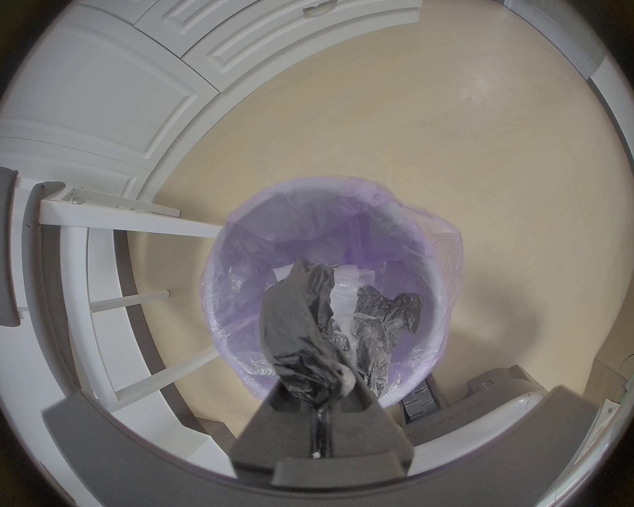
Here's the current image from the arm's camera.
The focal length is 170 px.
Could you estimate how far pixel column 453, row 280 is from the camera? 30.2 centimeters
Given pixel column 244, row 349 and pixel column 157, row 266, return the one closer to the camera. pixel column 244, row 349
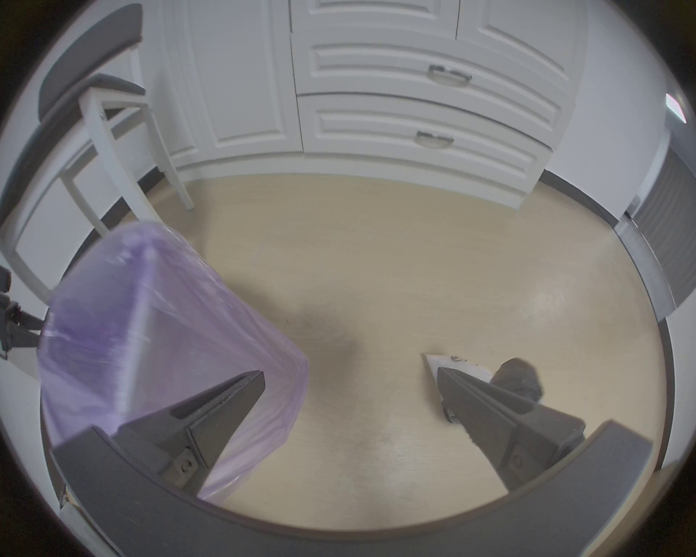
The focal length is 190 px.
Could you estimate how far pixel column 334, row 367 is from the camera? 27.3 centimeters
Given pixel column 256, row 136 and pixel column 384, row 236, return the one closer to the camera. pixel column 384, row 236
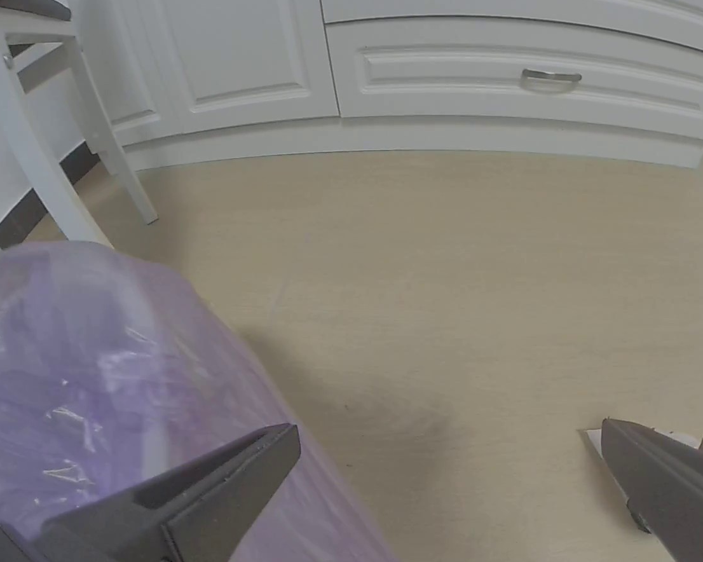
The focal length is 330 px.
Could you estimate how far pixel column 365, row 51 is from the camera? 51.1 centimeters
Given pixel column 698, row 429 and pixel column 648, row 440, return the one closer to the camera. pixel column 648, row 440
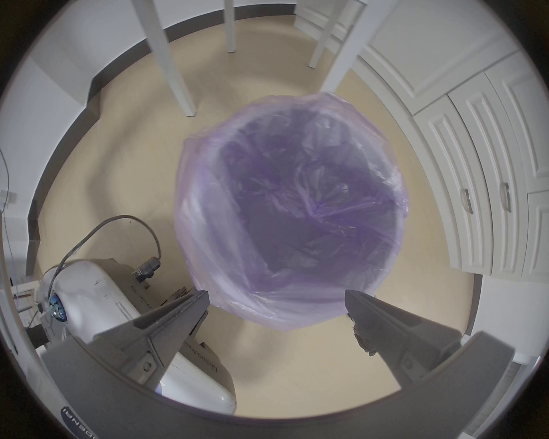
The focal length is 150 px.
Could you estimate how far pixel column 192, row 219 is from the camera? 11.3 centimeters
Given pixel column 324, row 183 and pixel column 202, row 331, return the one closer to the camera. pixel column 324, row 183
